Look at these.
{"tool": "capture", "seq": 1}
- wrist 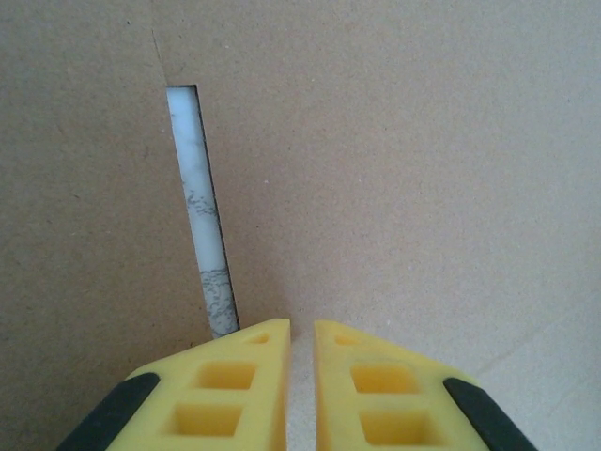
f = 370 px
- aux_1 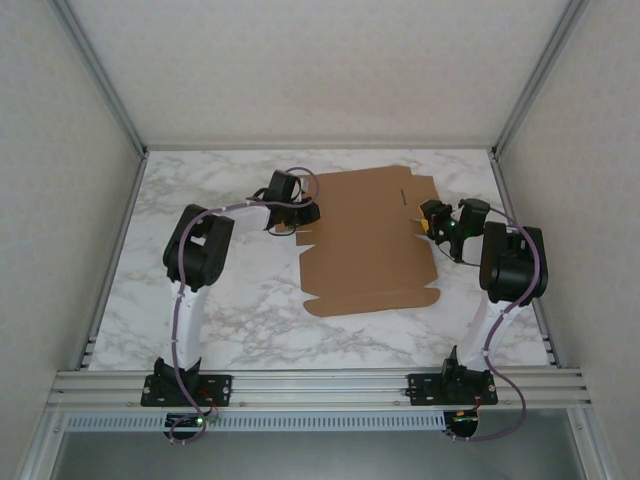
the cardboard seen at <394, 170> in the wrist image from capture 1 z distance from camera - 124 mm
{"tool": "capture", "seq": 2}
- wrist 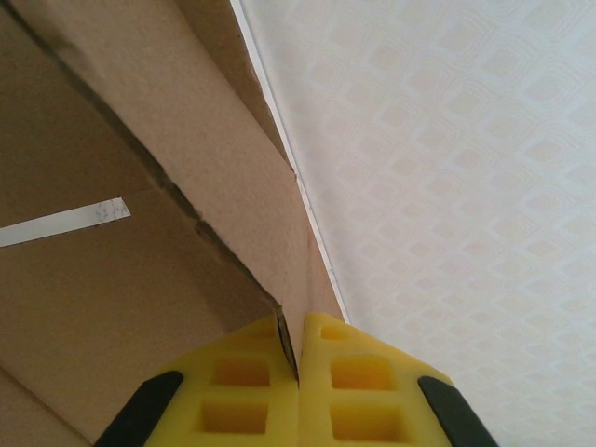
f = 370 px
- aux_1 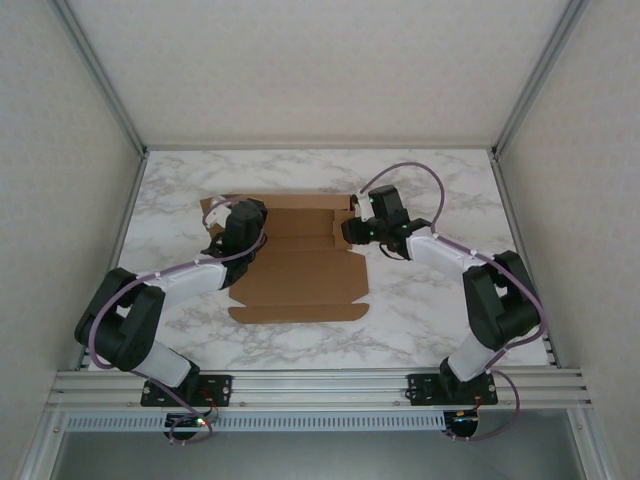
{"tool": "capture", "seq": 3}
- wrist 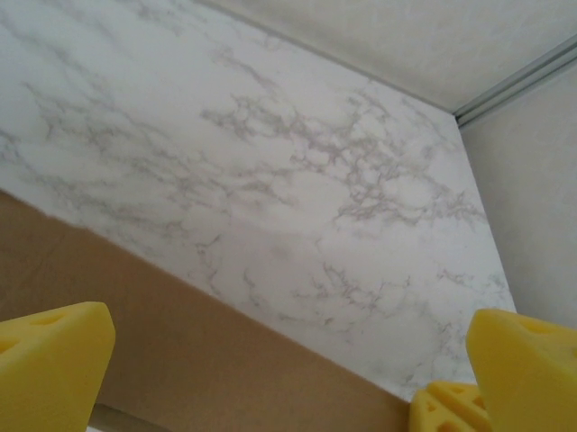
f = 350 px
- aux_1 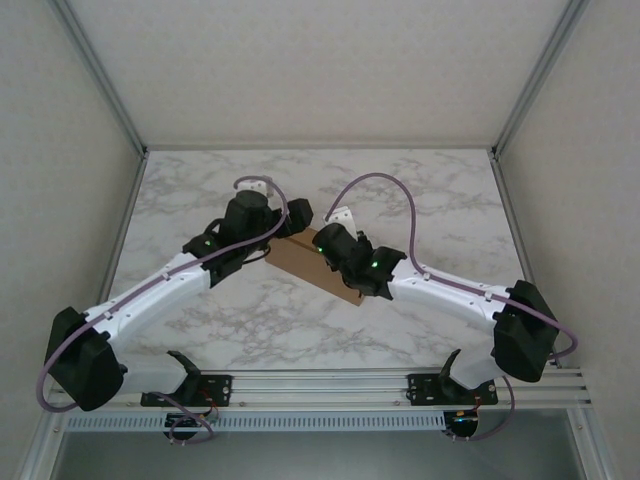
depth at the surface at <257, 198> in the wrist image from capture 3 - 383 mm
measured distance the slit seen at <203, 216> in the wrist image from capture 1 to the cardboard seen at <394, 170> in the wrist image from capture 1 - 69 mm
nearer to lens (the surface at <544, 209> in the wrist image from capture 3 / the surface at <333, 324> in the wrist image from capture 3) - the surface at <333, 324> in the wrist image from capture 3
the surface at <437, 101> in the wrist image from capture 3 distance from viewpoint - 728 mm
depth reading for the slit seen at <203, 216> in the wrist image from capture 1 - 85 mm
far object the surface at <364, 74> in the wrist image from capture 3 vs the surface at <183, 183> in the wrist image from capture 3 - the surface at <364, 74> in the wrist image from capture 3
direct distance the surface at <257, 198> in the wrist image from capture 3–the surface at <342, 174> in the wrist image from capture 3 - 144 mm
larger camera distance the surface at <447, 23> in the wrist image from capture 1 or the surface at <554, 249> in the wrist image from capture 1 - the surface at <554, 249> in the wrist image from capture 1
